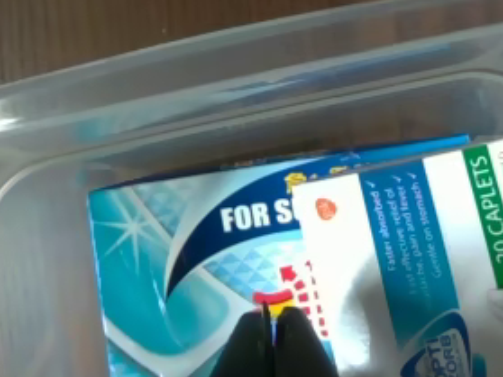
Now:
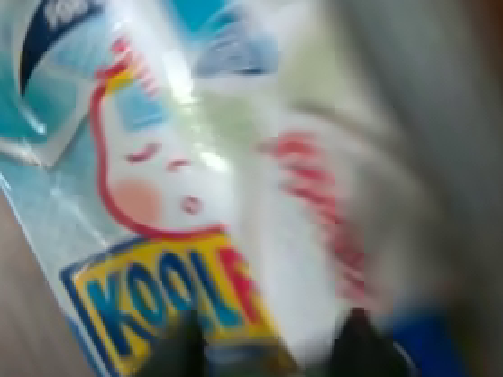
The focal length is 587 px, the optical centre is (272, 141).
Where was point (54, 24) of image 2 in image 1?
[228, 225]
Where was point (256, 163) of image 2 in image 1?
out of view
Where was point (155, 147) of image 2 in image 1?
out of view
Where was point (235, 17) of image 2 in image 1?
[460, 324]
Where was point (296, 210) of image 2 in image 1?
out of view
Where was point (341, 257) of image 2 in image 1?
out of view
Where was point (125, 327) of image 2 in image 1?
out of view
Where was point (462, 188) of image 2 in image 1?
out of view
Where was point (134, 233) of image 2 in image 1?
out of view
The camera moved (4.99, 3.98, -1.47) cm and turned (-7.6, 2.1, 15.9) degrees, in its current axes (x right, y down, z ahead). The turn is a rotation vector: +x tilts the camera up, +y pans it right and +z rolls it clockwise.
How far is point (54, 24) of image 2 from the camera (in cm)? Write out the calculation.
In image 1: (228, 225)
Lens distortion: small
Corrected for the turn = (228, 225) rotated by (7.6, -2.1, -15.9) degrees = (221, 159)
Disparity in x = 221 - 54 = 167 px
Pixels from centre = 221 - 272 = -51 px
Depth = (focal length · move right - pixels from centre · move ahead) / disparity = (587 · 4.99 - (-51) · (-1.47)) / 167 = (2929.13 - 74.97) / 167 = 2854.16 / 167 = 17.1 cm
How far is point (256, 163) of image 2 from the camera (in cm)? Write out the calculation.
In image 1: out of view, so can't triangulate
Depth ≈ 14.3 cm
